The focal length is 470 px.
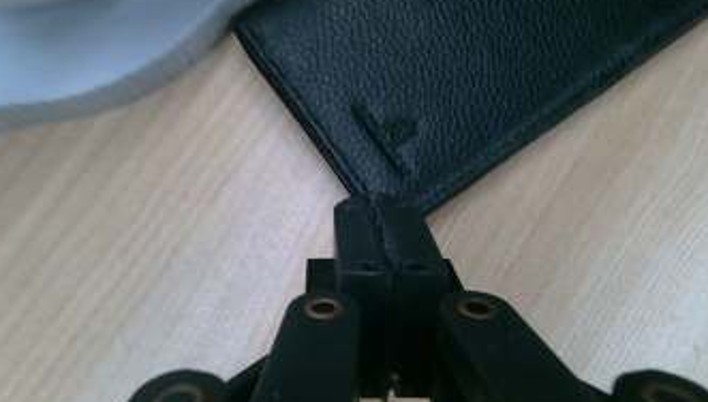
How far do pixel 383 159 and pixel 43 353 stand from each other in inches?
5.07

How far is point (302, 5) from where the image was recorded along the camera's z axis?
156mm

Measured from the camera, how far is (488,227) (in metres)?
0.158

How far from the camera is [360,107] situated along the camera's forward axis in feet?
0.489

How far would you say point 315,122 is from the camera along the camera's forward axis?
0.488 ft

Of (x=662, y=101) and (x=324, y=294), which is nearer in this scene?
(x=324, y=294)

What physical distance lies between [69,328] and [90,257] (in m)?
0.024

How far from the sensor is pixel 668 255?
15.8 cm

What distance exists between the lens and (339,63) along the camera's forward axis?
152 mm

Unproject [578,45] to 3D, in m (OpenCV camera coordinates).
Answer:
(0.074, -0.051, 0.158)

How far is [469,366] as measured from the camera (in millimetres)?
64

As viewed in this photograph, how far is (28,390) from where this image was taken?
143mm

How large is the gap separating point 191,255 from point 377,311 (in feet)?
0.308

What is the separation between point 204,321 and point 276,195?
0.158 ft

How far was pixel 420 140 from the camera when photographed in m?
0.148

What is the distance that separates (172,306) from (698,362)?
0.555 feet

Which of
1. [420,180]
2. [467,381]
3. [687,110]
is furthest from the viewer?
[687,110]

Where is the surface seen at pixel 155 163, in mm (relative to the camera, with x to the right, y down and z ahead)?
(-70, -13, 160)

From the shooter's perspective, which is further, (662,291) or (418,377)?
(662,291)

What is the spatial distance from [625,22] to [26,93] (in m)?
0.204

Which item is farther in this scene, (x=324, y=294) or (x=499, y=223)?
(x=499, y=223)

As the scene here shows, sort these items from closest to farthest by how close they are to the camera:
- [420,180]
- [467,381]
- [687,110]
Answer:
[467,381] < [420,180] < [687,110]

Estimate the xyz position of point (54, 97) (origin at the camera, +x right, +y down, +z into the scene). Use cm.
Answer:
(-10.2, -3.5, 15.1)
